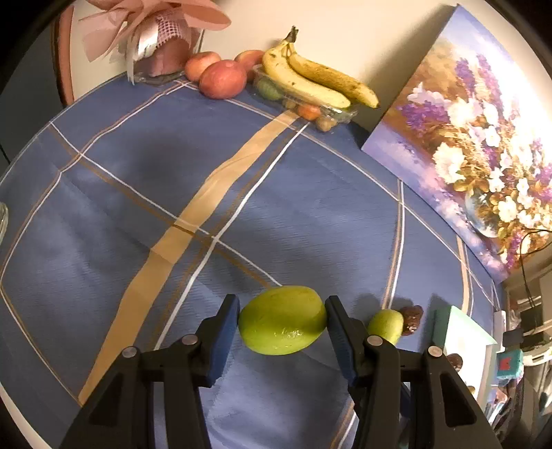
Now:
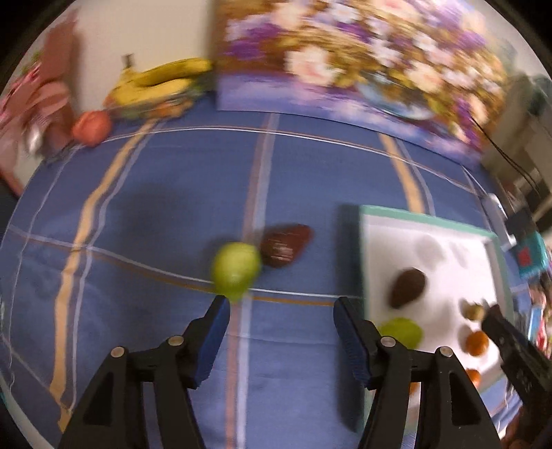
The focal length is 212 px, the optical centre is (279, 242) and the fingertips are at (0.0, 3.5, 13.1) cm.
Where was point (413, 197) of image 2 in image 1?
[465, 301]
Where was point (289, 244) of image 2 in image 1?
[417, 321]
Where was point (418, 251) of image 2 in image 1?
[458, 342]
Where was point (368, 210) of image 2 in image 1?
[452, 309]
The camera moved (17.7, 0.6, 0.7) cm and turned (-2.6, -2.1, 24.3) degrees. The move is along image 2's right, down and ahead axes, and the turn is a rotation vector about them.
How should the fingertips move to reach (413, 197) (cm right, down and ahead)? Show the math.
Match in image 1: (465, 301)
Lens distortion: too large to triangulate
Depth by eye ~ 24.6 cm
Right of the camera ~ 18.5 cm
Down from the camera ~ -6.3 cm
From the fingertips = (right, down, depth) - fingertips = (18.5, -6.3, 24.6) - (0.0, 3.5, 13.1) = (18.5, -9.8, 11.5) cm
Would closing now pinch that exact spot? no
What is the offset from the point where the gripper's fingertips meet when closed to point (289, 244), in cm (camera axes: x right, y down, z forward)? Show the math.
Match in image 1: (417, 321)
Lens distortion: too large to triangulate
Depth by eye ~ 18.1 cm
Right of the camera = (x - centre x) * depth / focal length = (289 - 279) * 18.1 / 212 = 0.9 cm
Down from the camera = (y - centre y) * depth / focal length = (244 - 242) * 18.1 / 212 = 0.2 cm
From the fingertips = (right, down, depth) - fingertips = (0.9, 0.2, 18.1) - (0.0, 3.5, 13.1) = (0.9, -3.3, 5.0) cm
Would closing now pinch that exact spot? no
